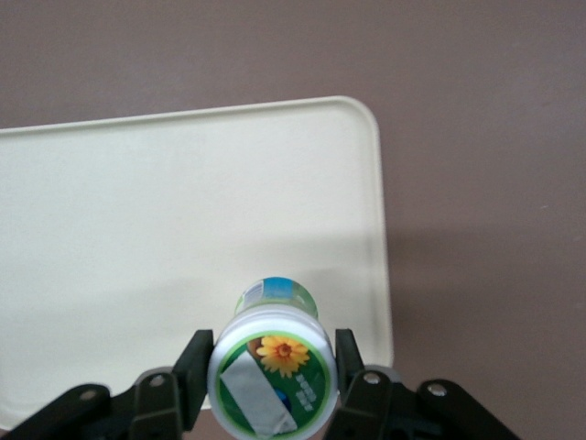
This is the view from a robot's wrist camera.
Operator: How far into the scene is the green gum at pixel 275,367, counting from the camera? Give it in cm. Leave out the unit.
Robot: 13.7
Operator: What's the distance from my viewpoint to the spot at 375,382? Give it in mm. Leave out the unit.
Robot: 102
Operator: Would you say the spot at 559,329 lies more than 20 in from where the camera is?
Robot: No
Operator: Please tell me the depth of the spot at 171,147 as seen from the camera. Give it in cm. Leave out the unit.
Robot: 30.5
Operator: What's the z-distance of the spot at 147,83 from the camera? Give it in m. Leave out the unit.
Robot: 0.298
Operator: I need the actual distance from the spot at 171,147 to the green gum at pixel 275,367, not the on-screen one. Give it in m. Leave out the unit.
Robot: 0.229
